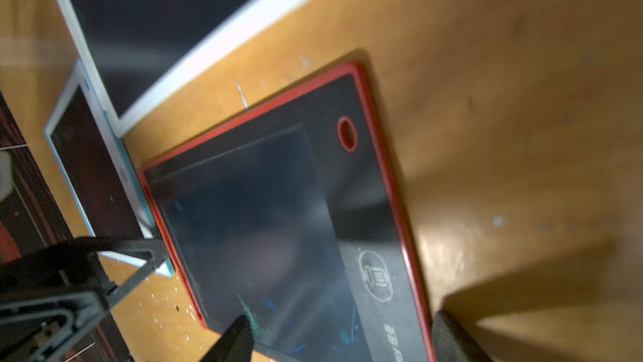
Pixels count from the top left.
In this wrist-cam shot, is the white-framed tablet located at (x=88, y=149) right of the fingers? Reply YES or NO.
NO
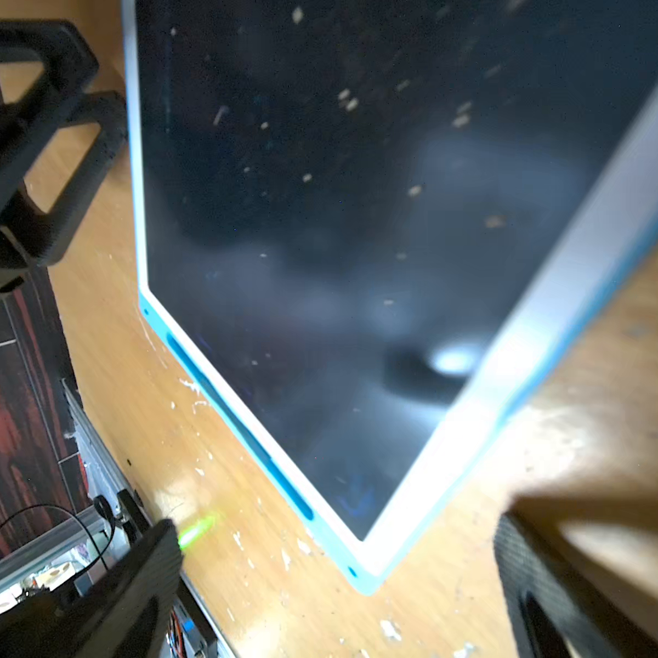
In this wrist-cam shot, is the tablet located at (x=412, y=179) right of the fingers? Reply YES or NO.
YES
